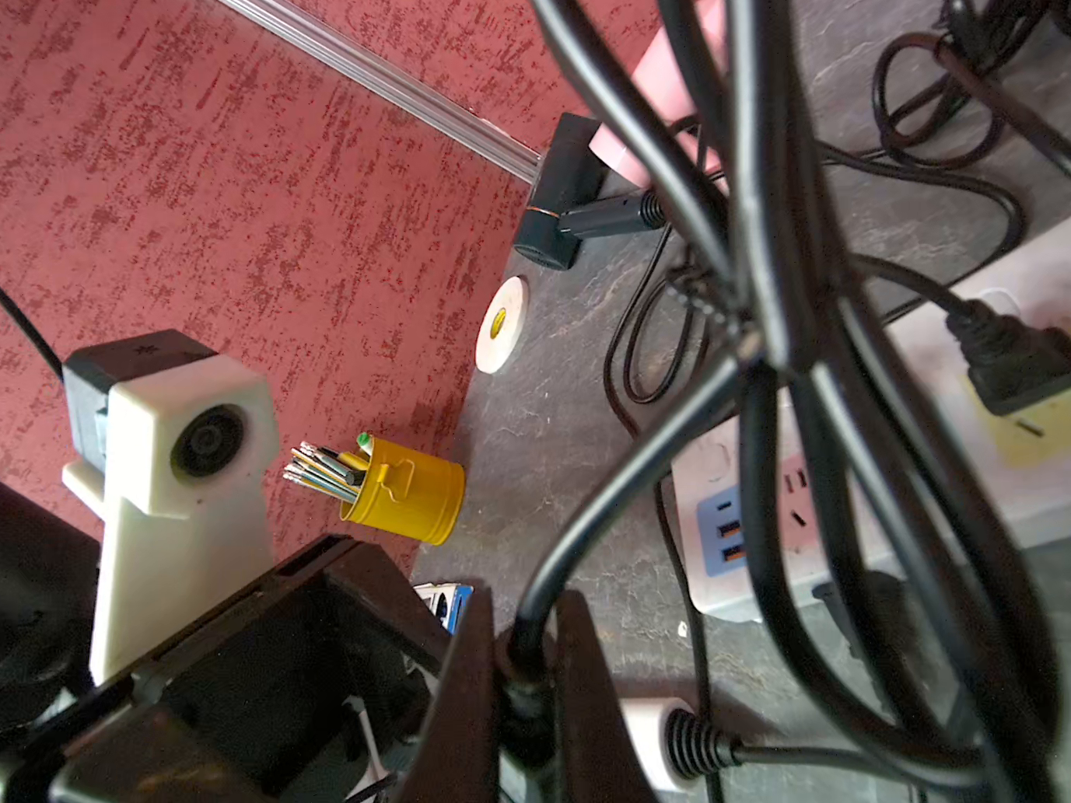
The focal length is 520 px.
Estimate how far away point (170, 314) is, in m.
0.64
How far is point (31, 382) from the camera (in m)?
0.57
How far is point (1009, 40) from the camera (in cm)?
23.4
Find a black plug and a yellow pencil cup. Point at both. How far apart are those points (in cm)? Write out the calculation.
Black plug: at (1025, 363), depth ~ 15.4 cm
Yellow pencil cup: at (408, 502), depth ~ 58.0 cm
Gap in the image plane ~ 32.8 cm
Depth gap = 58.0 - 15.4 = 42.6 cm
Straight-line distance = sqrt(gap in the image plane**2 + depth gap**2) = sqrt(32.8**2 + 42.6**2) = 53.8 cm
